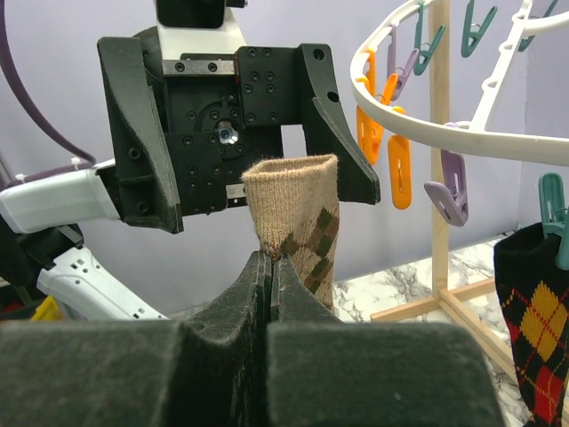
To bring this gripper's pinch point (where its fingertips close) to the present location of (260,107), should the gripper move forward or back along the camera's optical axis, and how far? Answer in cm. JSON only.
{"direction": "forward", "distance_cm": 7.4}

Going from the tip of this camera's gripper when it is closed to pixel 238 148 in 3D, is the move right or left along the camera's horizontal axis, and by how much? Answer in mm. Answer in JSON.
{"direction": "left", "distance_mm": 27}

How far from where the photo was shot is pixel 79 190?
0.35 meters

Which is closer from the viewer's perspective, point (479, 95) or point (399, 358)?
point (399, 358)

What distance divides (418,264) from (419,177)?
19.5 centimetres

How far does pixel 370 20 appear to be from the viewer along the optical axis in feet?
2.06

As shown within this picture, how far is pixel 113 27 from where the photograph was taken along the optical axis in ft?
1.84

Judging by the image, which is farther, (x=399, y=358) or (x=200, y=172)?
(x=200, y=172)

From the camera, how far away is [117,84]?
174 millimetres

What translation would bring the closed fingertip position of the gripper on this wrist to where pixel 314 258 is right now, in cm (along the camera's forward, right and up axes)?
(1.1, 1.8, 0.0)

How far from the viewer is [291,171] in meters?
0.13

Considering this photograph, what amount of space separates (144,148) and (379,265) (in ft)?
2.48

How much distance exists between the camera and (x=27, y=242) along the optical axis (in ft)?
1.39

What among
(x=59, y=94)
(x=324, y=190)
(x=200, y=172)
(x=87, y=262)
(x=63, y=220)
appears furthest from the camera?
(x=59, y=94)

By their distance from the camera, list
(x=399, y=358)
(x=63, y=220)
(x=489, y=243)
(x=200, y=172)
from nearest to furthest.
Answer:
(x=399, y=358), (x=200, y=172), (x=63, y=220), (x=489, y=243)

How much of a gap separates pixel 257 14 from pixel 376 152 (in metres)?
0.42

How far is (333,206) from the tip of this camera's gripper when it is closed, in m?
0.04

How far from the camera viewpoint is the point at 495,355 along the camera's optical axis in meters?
0.52

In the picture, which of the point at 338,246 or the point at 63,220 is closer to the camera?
the point at 63,220

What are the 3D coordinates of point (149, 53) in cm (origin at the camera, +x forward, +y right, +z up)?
(20.6, -8.2, 9.7)

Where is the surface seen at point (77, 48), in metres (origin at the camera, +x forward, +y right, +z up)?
(0.562, -0.342, 0.273)

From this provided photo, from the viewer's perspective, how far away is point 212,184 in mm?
219

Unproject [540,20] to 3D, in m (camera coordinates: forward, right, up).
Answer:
(0.289, 0.212, 0.164)

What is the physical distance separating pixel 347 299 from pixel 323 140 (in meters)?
0.57

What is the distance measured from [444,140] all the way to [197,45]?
166 millimetres

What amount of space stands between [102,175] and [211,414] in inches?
13.12

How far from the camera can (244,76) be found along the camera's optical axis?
0.22 meters
